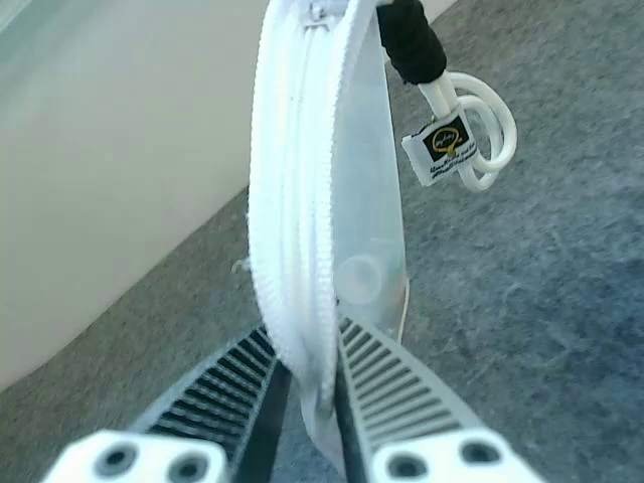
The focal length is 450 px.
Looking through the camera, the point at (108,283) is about 0.558m away.
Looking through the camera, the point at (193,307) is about 0.469m away.
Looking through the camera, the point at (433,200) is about 0.369m away.
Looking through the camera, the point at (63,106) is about 0.419m away.
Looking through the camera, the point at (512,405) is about 0.258m away.
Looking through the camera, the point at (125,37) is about 0.406m away.
